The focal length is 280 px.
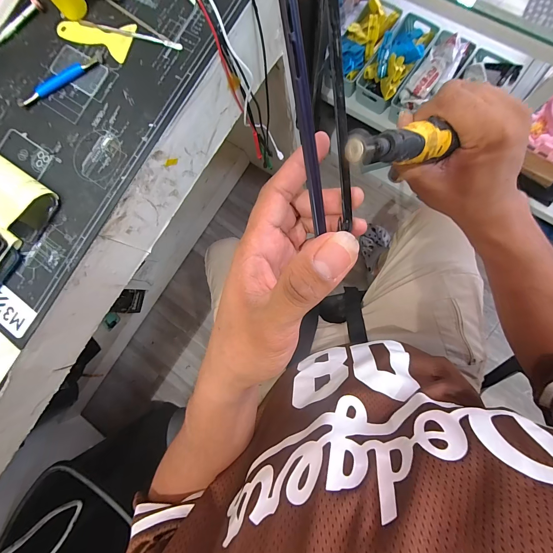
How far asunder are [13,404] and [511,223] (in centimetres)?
65.7

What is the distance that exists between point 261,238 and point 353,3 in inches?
37.88

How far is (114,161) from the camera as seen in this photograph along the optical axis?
1.236ft

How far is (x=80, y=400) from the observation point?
1068 mm

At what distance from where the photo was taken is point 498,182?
0.21m

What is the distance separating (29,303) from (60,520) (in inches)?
25.83

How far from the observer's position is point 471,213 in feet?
0.78

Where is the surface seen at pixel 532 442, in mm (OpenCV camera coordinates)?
(165, 107, 180)

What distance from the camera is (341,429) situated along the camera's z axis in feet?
0.73

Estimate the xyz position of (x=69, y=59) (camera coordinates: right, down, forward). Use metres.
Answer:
(-0.296, -0.310, 0.399)

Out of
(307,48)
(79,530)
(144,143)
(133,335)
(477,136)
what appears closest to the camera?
(477,136)

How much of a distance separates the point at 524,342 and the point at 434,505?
23.1cm

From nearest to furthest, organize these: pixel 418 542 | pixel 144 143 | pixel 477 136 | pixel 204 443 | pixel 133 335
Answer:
pixel 418 542 < pixel 477 136 < pixel 204 443 < pixel 144 143 < pixel 133 335

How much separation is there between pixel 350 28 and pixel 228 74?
1.781 ft

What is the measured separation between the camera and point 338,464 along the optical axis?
19.0 centimetres

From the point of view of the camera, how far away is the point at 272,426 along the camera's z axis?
0.28 metres

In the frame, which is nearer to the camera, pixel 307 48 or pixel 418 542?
pixel 418 542

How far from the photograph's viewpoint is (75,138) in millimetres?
388

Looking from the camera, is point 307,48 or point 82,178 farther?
point 307,48

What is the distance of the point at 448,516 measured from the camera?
0.15 meters

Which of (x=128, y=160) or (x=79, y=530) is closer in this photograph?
(x=128, y=160)

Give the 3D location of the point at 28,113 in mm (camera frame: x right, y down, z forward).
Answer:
(-356, -234, 402)

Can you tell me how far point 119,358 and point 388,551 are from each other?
125.9 cm
